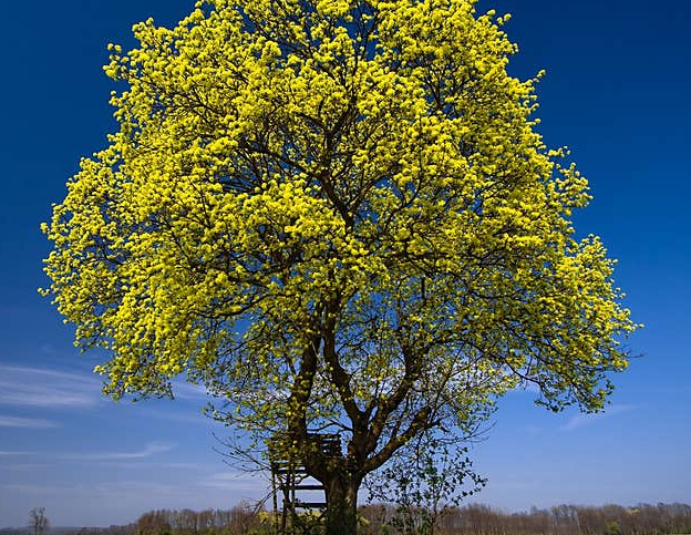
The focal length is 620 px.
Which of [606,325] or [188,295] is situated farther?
[606,325]

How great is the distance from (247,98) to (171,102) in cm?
346

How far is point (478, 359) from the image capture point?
18652 mm

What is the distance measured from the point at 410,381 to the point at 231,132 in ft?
27.4

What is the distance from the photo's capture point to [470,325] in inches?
698

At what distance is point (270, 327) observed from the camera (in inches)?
687

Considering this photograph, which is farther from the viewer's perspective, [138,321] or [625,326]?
[625,326]

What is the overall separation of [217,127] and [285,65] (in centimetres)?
252

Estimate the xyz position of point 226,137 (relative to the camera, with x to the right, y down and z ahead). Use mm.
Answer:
(-3069, -3322, 16270)

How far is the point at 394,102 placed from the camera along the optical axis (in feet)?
52.9

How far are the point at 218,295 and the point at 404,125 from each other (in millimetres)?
6412

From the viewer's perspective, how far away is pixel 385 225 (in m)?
17.0

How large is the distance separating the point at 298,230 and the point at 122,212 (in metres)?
6.28

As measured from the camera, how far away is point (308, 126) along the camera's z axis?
1850 centimetres

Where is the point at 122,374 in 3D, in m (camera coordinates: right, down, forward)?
(-6.19, 2.98, 17.06)

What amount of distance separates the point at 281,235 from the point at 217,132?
3.54 m

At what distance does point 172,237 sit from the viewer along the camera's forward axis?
15.6 m

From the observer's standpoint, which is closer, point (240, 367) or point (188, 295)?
point (188, 295)

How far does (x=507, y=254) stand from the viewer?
1717 centimetres

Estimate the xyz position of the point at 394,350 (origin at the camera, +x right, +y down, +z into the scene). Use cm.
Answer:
(147, 249, 1852)

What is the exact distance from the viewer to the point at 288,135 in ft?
58.4
